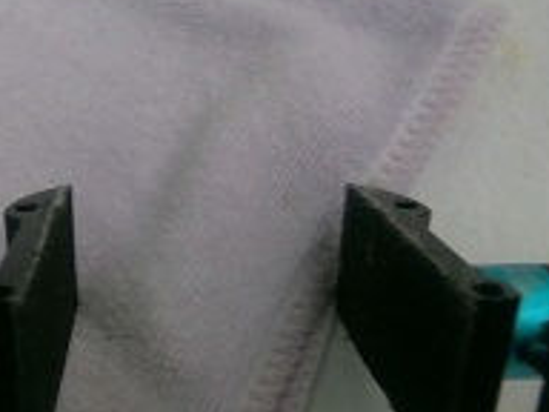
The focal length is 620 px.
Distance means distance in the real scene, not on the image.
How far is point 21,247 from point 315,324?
5.0cm

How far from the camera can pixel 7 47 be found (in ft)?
0.425

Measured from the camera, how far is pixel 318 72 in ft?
0.442

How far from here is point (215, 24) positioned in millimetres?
138

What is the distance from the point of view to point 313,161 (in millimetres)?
125

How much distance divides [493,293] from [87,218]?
6.0cm

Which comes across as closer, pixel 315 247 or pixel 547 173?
pixel 315 247

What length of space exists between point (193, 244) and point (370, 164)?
0.121 ft

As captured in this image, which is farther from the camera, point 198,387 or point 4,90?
point 4,90

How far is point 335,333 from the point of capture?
0.338ft

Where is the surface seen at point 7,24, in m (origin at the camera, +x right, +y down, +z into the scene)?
(-0.060, -0.042, 0.133)

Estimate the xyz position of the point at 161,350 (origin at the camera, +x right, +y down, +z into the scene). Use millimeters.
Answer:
(-19, 25, 104)

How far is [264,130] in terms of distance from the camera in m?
0.126

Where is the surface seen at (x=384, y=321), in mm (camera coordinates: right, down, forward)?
(14, 15, 85)

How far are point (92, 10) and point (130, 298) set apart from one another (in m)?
0.073

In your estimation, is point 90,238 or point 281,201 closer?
point 90,238

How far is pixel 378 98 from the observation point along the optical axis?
13.4 cm

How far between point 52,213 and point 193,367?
0.039 meters

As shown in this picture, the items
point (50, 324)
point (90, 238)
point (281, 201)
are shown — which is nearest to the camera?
point (50, 324)

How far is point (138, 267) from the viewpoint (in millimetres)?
100

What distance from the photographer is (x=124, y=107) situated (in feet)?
0.413

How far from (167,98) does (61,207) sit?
5.0 cm

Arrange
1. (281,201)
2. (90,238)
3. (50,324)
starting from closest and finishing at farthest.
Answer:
(50,324) → (90,238) → (281,201)
